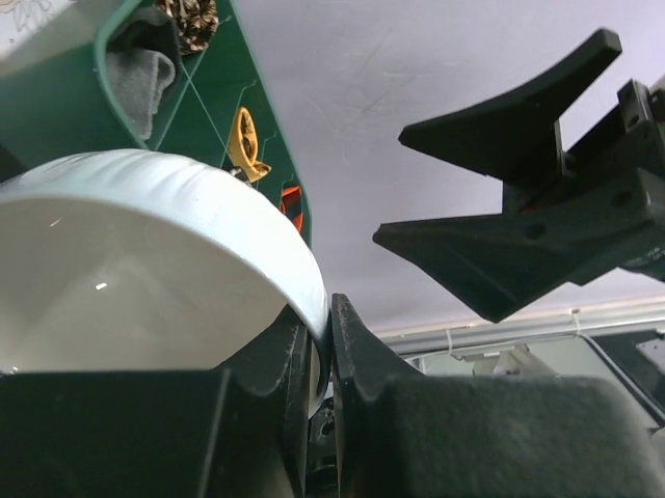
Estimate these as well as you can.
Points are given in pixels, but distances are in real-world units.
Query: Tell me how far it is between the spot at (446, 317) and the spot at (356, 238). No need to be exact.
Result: 26 cm
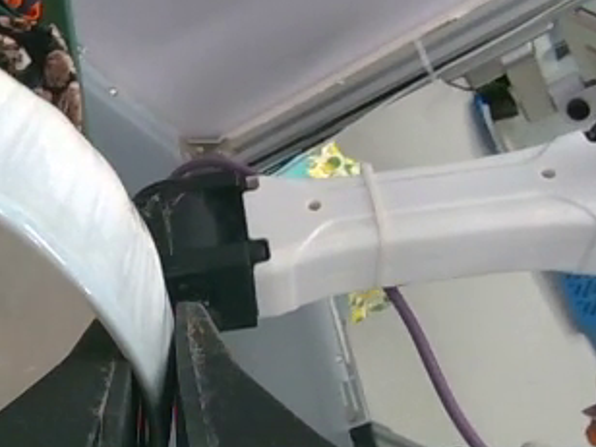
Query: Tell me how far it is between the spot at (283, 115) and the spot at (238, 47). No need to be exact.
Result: 10 cm
